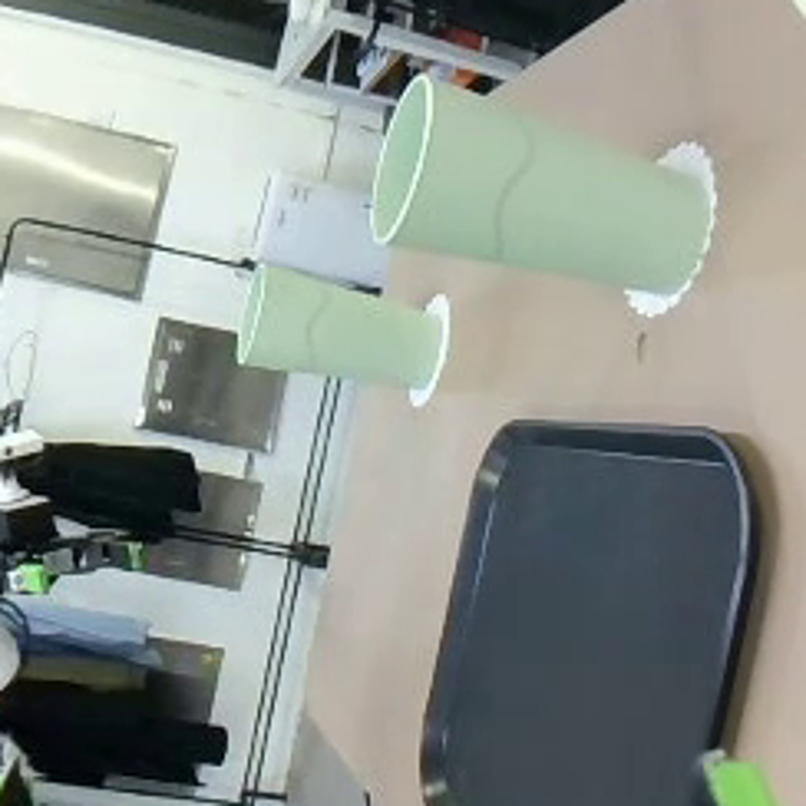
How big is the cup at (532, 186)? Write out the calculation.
Physical span ≈ 17.6 cm
Edges: (380, 156), (710, 222)
Apparent span = √((710 - 380)² + (222 - 156)²) = 337 px
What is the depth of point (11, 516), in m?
1.096
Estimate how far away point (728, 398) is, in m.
0.540
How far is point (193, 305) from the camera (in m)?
4.283
